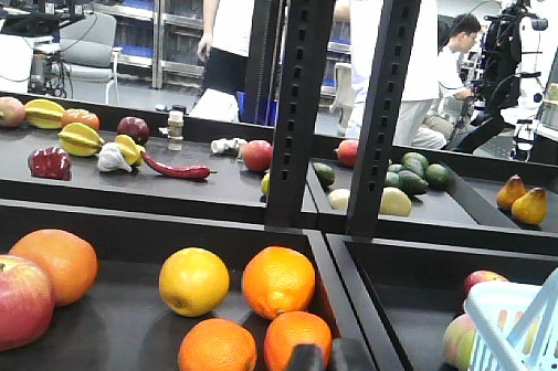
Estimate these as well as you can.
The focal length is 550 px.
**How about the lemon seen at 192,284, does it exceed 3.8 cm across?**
yes

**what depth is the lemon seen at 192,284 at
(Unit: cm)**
64.5 cm

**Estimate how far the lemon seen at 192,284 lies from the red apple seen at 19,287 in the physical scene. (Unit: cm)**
17.9 cm

